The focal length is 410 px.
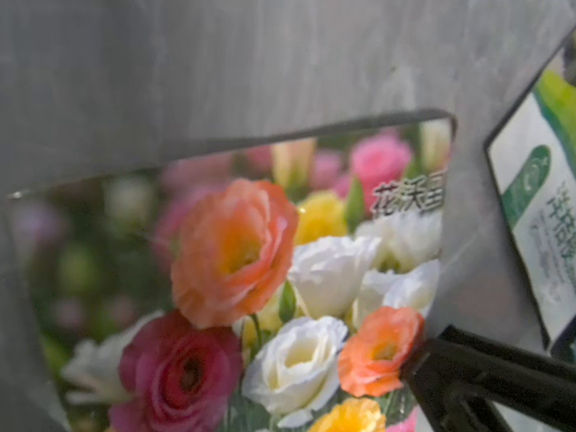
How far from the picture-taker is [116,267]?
7.3 cm

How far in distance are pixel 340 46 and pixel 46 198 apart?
6.9cm

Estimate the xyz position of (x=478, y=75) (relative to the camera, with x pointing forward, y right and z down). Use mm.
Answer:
(129, 49, -34)

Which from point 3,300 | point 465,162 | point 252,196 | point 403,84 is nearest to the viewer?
point 3,300

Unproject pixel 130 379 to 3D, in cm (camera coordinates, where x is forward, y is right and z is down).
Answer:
(7.7, -3.3, 3.2)

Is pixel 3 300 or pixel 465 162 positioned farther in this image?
pixel 465 162

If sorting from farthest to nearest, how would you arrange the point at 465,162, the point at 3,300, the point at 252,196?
the point at 465,162 → the point at 252,196 → the point at 3,300

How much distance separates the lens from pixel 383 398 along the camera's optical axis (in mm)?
132

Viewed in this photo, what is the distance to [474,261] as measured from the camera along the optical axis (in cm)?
14.8

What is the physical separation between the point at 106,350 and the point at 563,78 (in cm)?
15.7

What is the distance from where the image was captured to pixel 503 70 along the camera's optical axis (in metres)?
0.135

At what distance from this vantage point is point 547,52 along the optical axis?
0.146 m

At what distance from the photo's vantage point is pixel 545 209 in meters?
0.166

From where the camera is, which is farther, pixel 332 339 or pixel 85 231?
pixel 332 339

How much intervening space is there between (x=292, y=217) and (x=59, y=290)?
0.053m

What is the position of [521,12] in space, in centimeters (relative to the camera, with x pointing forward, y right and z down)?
(13.4, 6.1, -5.0)

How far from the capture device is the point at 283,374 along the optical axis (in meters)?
0.104

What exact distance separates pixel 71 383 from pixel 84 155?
0.042 metres

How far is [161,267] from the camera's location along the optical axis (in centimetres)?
7.8

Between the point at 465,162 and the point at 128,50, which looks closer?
the point at 128,50

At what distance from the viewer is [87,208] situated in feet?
0.225
